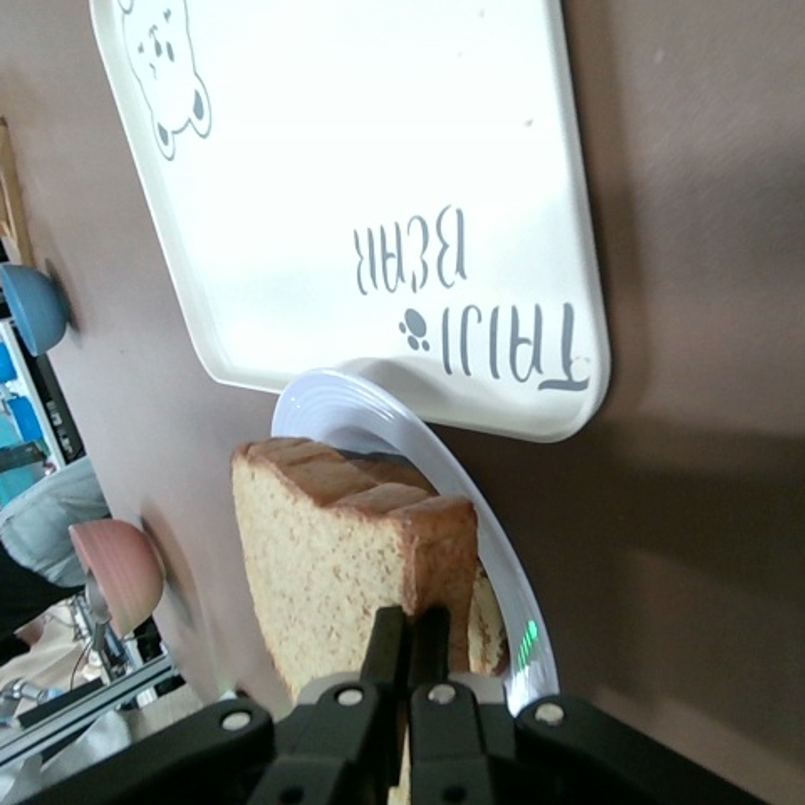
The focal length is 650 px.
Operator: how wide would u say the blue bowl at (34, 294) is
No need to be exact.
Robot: 7 centimeters
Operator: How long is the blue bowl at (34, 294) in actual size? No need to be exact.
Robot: 12 centimeters
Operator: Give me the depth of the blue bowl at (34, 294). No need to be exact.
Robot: 90 centimeters
